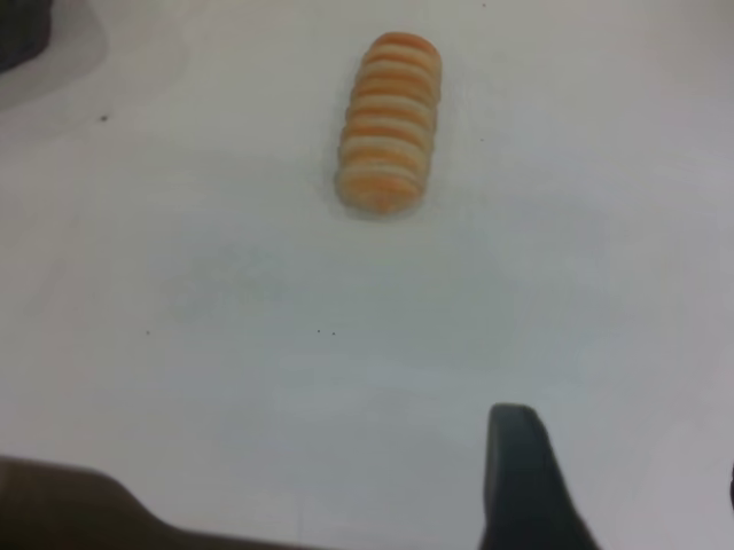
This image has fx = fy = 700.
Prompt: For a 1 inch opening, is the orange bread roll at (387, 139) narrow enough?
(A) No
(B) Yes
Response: A

